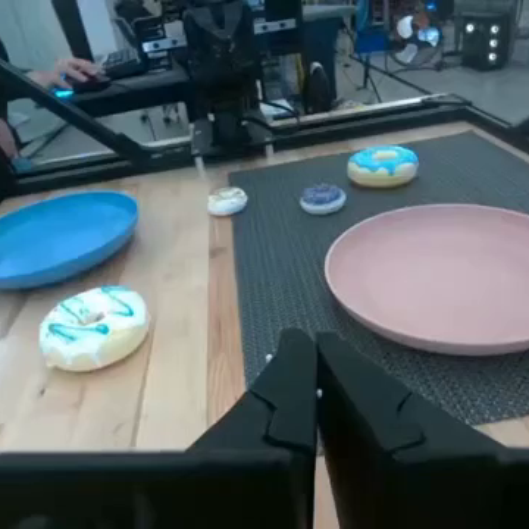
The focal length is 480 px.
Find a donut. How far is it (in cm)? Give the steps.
Location: (94, 328)
Endpoints: (42, 349), (146, 309)
Size in pixels = √((146 − 42)² + (349 − 309)²) = 111 px
Actual size ≈ 7.9 cm
Distance = focal length × actual size / size in pixels = 480 × 7.9 / 111 = 34.2 cm
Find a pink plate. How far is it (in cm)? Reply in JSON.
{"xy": [463, 278], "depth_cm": 38.1}
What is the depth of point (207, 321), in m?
0.388
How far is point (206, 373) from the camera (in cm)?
33.5
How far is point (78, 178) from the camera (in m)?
0.738
